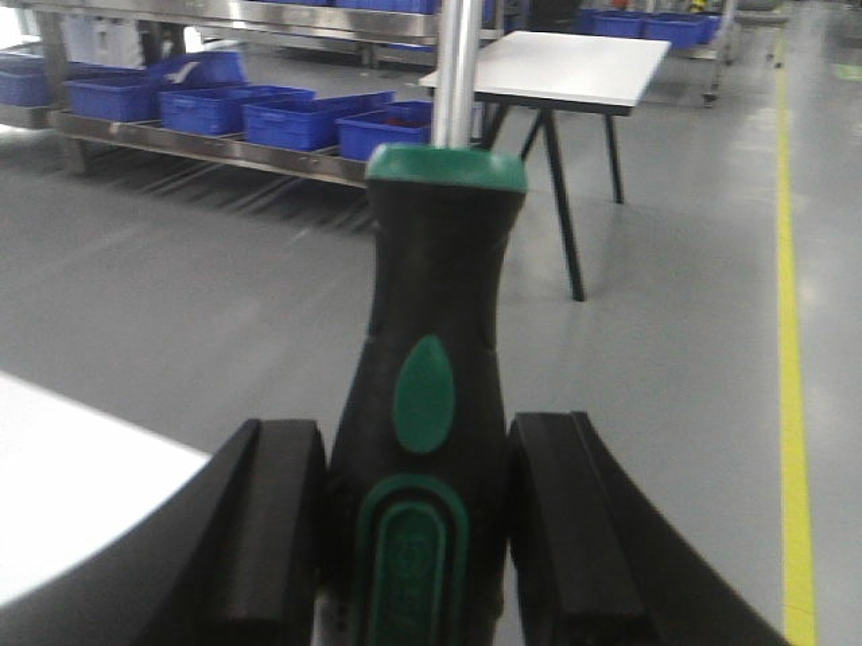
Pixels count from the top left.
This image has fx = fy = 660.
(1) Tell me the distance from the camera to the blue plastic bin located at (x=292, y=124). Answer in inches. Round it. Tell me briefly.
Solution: 104 in, roughly.
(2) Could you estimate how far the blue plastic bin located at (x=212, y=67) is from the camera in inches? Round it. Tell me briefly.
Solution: Roughly 133 in.
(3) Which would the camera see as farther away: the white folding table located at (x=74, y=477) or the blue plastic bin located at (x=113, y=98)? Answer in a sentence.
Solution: The blue plastic bin is the more distant one.
